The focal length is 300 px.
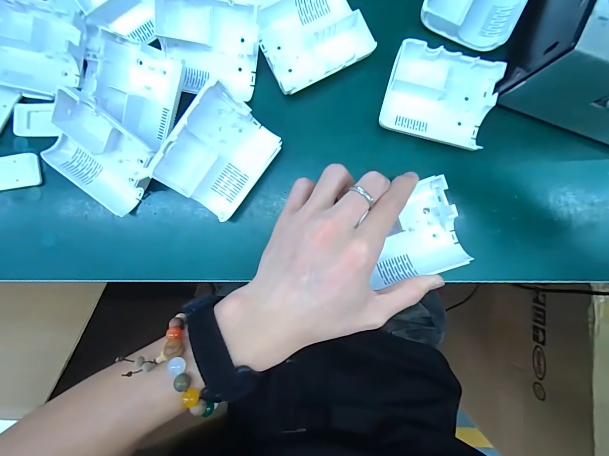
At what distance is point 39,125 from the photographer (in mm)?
257

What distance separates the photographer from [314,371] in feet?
1.113

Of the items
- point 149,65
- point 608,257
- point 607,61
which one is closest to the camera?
point 607,61

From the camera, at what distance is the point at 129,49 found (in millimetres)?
227

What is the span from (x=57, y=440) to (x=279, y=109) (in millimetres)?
271

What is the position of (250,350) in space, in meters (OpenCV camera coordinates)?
(-0.034, 0.076, 0.183)

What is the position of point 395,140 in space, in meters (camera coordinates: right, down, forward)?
(0.077, -0.074, 0.257)

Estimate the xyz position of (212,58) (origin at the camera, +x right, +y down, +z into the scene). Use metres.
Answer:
(-0.076, -0.140, 0.242)

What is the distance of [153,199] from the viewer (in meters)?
0.253

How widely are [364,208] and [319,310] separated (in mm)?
71

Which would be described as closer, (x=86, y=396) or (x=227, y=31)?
(x=86, y=396)

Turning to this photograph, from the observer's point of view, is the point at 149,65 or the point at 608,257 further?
the point at 608,257

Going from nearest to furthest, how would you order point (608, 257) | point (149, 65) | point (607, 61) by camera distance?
1. point (607, 61)
2. point (149, 65)
3. point (608, 257)

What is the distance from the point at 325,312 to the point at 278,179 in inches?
4.71

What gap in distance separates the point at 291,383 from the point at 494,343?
56.7 centimetres

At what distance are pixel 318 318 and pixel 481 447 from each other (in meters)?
0.892

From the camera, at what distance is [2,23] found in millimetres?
231

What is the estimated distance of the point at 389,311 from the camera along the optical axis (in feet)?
0.692

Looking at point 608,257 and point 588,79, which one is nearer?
point 588,79

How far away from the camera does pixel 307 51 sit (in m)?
0.245

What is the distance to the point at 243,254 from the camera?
0.250m

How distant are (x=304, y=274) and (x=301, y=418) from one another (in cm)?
22.0

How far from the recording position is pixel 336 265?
18.2 cm
